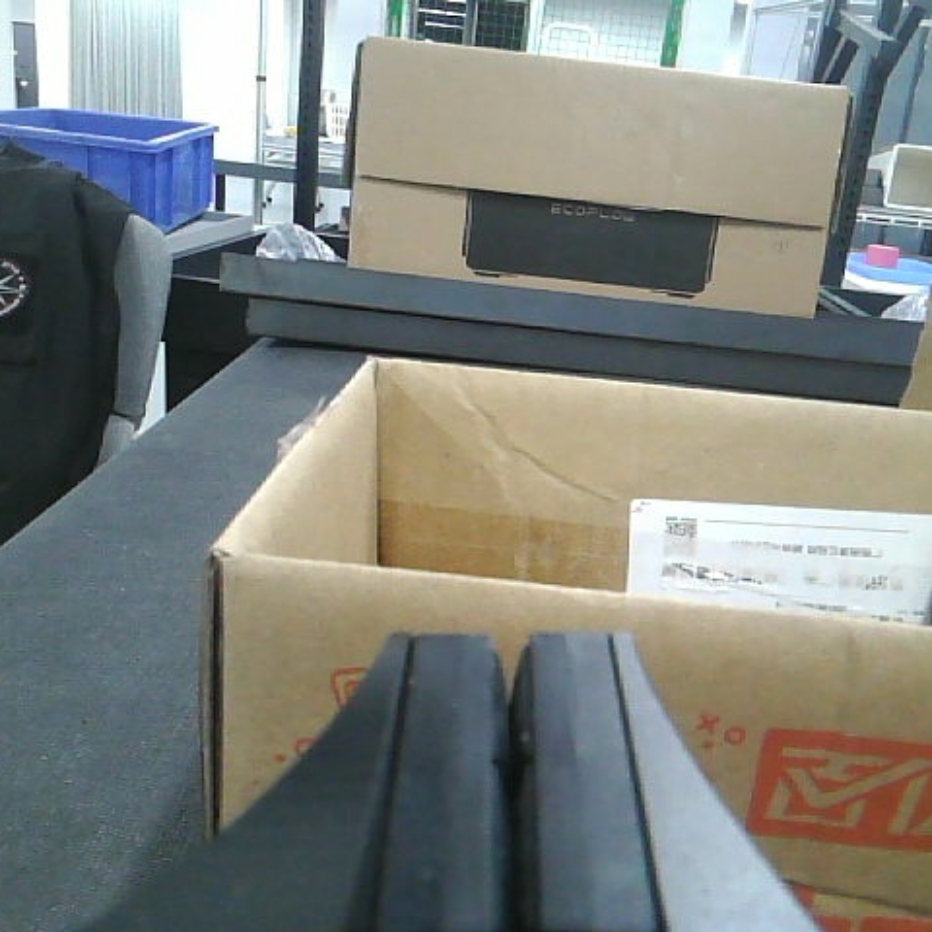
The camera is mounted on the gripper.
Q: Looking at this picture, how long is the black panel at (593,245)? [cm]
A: roughly 24.2 centimetres
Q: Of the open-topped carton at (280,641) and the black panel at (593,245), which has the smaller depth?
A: the open-topped carton
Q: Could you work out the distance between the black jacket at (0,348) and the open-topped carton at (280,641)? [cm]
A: roughly 96.2 centimetres
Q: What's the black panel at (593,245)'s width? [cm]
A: roughly 7.9 centimetres
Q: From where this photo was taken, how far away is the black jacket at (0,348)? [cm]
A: roughly 102.4 centimetres
